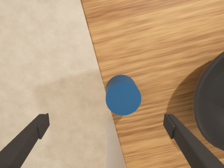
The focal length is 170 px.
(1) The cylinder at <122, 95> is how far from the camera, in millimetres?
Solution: 223
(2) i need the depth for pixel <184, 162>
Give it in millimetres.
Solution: 307
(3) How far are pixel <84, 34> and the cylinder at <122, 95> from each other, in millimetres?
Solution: 754
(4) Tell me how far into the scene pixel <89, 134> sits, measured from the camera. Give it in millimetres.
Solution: 1082
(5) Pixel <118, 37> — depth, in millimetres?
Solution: 241
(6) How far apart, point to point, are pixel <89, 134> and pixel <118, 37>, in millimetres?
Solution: 936
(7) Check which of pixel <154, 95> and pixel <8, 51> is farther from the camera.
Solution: pixel <8, 51>
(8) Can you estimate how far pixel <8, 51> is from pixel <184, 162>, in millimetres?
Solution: 974
